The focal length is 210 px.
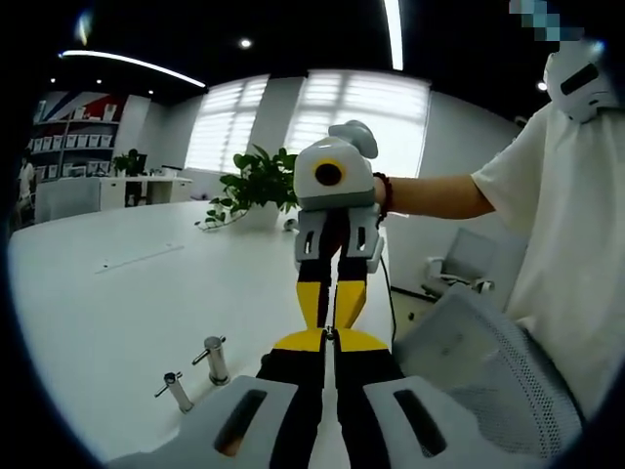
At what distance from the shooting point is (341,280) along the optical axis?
0.505 ft

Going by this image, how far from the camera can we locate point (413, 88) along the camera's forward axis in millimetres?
2018

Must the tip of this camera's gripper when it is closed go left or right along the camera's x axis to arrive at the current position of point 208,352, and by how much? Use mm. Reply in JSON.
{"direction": "left", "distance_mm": 120}

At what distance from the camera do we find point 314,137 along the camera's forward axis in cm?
250.0

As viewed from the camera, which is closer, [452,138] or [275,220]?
[275,220]

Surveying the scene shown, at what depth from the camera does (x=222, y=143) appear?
9.947 feet

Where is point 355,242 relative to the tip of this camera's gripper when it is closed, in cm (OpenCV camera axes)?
(2.1, -5.4, 6.0)

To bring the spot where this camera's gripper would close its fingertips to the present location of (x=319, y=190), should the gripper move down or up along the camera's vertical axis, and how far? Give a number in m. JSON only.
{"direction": "up", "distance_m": 0.102}

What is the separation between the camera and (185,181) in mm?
2640

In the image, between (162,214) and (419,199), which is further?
(162,214)

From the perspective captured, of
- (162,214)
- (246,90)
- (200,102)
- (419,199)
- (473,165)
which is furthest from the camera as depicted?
(200,102)

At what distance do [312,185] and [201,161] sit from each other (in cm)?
411.6

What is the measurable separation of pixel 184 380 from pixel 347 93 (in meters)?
3.06

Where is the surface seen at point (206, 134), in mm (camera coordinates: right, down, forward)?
(-2330, -2003, 3135)

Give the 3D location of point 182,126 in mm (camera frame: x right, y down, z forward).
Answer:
(-3293, -2532, 3325)

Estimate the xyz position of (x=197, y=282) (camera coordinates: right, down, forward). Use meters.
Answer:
(-0.263, 0.091, 0.355)

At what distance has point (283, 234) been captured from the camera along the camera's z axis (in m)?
0.87

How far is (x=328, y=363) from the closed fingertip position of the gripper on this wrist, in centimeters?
18.2

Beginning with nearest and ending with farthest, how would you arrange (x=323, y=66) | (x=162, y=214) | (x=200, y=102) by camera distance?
(x=162, y=214), (x=323, y=66), (x=200, y=102)

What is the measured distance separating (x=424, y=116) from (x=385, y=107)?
1.684 feet

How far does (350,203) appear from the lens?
195 millimetres

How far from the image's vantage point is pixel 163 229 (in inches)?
22.08

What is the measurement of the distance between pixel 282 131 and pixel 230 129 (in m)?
1.18

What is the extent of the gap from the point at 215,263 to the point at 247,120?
326.1 centimetres

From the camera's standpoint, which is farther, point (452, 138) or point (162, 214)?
point (452, 138)

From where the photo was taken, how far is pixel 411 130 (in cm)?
214.4

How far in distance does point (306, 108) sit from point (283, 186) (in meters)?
2.31
